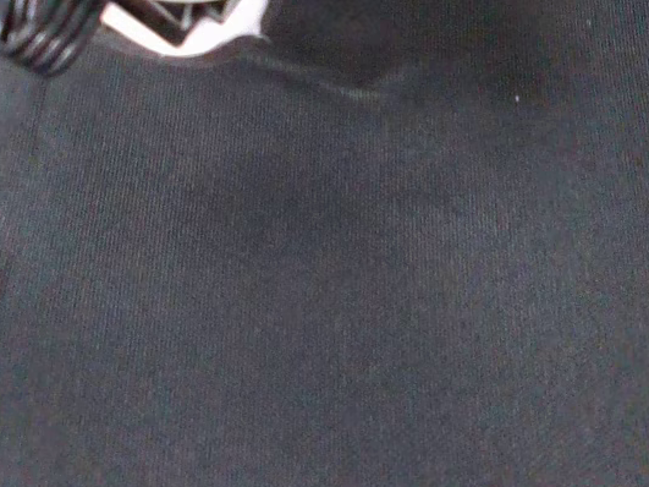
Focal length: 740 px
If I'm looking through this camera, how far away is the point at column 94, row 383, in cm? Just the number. 12.7
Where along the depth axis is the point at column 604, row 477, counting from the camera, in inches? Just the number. 4.9
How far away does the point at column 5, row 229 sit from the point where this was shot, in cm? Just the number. 13.8
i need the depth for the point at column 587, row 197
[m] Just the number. 0.144
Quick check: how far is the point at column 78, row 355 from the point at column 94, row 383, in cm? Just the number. 0.6
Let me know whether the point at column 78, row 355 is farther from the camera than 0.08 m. Yes.
